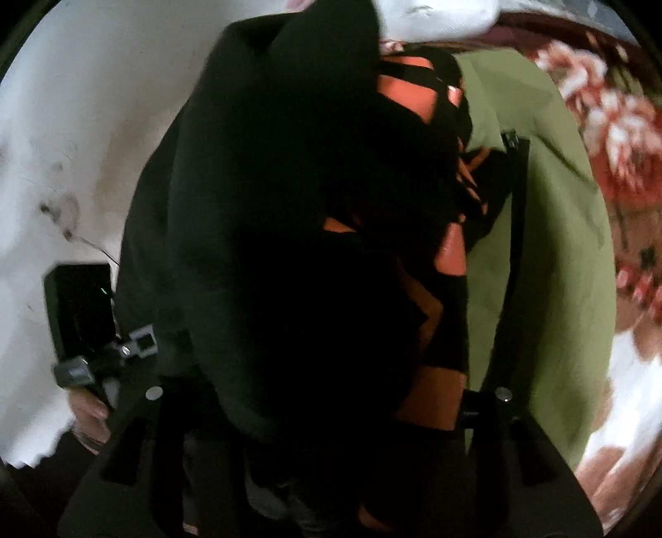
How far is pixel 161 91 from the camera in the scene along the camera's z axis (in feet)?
1.74

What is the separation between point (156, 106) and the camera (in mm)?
557

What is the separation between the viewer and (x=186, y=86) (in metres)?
0.56

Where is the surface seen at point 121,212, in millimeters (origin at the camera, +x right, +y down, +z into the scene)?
(-855, -220, 747)

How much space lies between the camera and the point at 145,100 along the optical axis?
0.52 meters

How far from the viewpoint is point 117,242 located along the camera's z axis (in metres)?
0.82

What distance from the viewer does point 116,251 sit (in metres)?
0.84

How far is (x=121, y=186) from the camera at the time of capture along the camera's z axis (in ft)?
2.23

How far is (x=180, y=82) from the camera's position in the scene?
542 mm

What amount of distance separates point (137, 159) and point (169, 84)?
0.29 metres

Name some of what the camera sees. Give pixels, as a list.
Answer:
- green cloth (550, 248)

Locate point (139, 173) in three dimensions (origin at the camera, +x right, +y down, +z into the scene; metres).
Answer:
(-0.712, -0.347, 0.692)
